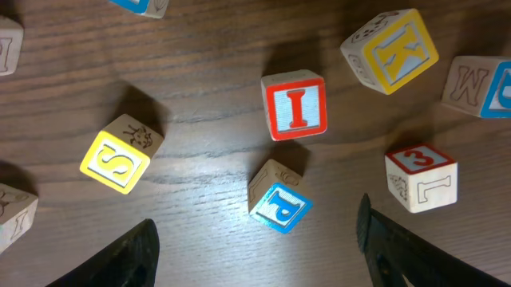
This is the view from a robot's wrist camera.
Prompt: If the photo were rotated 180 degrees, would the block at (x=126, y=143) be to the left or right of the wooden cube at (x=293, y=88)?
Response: right

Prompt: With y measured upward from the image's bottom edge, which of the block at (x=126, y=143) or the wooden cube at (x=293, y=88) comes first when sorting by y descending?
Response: the wooden cube

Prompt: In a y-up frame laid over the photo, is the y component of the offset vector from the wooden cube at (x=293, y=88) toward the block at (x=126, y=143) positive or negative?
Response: negative

